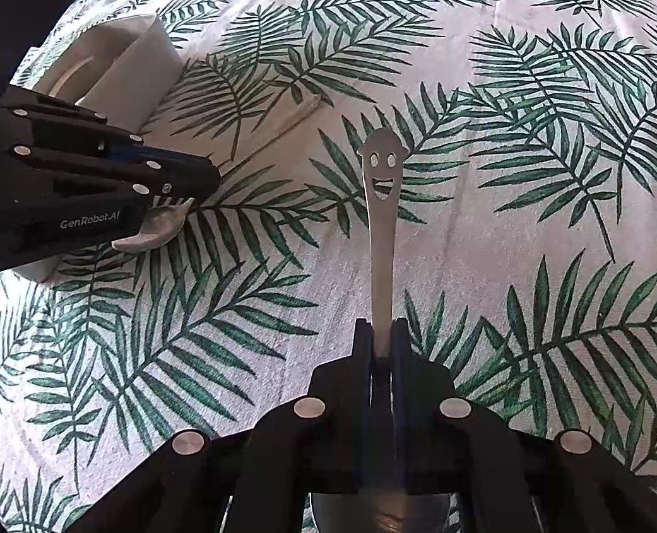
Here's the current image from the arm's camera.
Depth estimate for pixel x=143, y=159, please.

about 15.7 centimeters

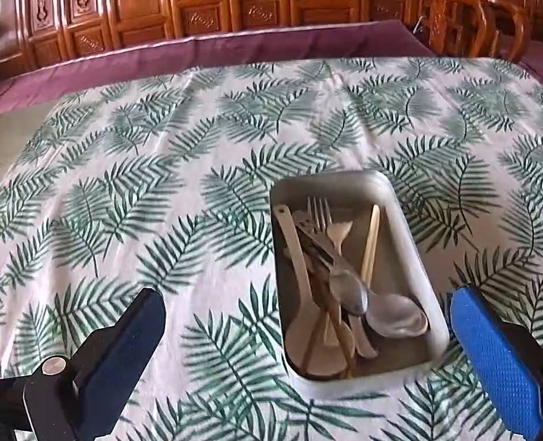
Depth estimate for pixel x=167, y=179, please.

about 45.5 centimeters

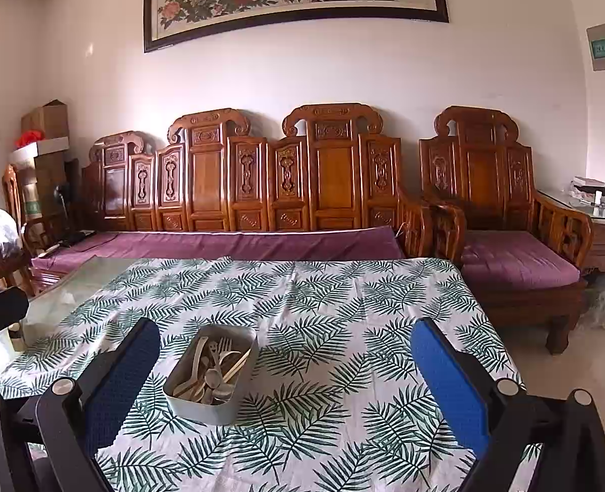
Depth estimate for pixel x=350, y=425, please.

about 42.4 centimeters

